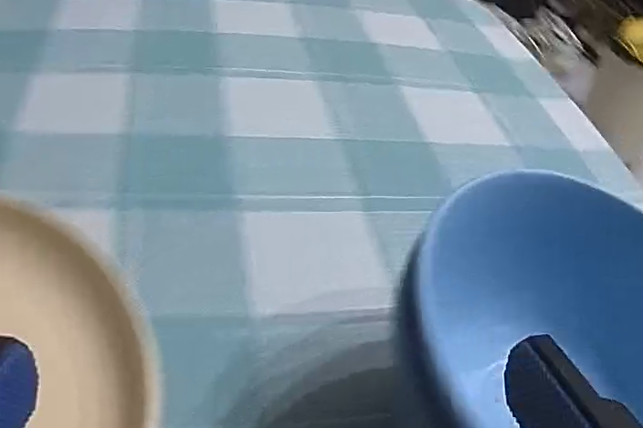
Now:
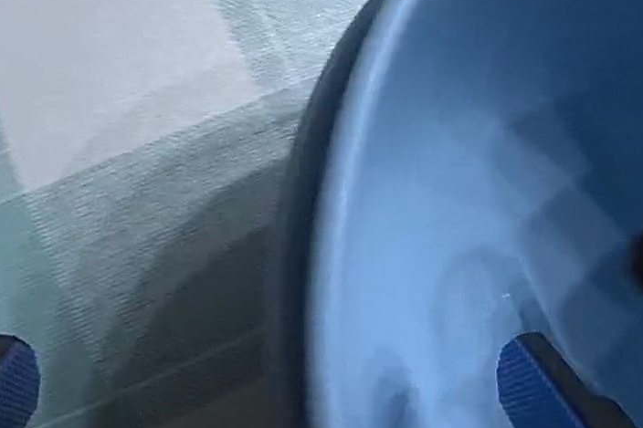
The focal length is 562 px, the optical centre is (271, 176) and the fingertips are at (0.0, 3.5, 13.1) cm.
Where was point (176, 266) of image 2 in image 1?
[331, 371]
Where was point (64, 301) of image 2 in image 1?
[259, 371]
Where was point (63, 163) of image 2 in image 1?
[279, 307]
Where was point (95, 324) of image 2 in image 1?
[273, 388]
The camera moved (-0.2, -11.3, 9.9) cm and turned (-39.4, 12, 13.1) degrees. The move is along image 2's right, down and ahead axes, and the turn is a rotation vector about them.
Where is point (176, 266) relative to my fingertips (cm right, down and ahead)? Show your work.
Match in image 1: (331, 371)
Lens distortion: small
Without the rotation = (331, 371) rotated by (39.4, -12, -13.1) degrees = (206, -34)
Disparity in y = -34 - 266 = -300 px
Pixels from centre = -34 - 176 = -210 px
Depth = (focal length × move down - pixels from centre × move ahead) / disparity = (562 × (-11.3) - (-210) × 9.9) / (-300) = (-6350.6 - (-2079)) / (-300) = -4271.6 / (-300) = 14.2 cm
Right of the camera = (x - centre x) × depth / focal length = (176 - 271) × 14.2 / 562 = -2.4 cm
Down from the camera = (y - centre y) × depth / focal length = (266 - 176) × 14.2 / 562 = 2.3 cm
Offset = (right, down, depth) - fingertips = (-2.4, 2.3, 14.2) - (0.0, 3.5, 13.1) = (-2.4, -1.2, 1.1) cm
Between the fingers? maybe
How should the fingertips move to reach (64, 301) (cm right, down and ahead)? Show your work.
Match in image 1: (259, 371)
Lens distortion: large, but it mostly cancels out here
Without the rotation = (259, 371) rotated by (39.4, -12, -13.1) degrees = (134, -17)
Disparity in y = -17 - 301 = -318 px
Pixels from centre = -17 - 176 = -193 px
Depth = (focal length × move down - pixels from centre × move ahead) / disparity = (562 × (-11.3) - (-193) × 9.9) / (-318) = (-6350.6 - (-1910.7)) / (-318) = -4439.9 / (-318) = 14.0 cm
Right of the camera ≈ -5.5 cm
Down from the camera ≈ 3.4 cm
Offset = (right, down, depth) - fingertips = (-5.5, 3.4, 14.0) - (0.0, 3.5, 13.1) = (-5.5, -0.1, 0.9) cm
Between the fingers? no
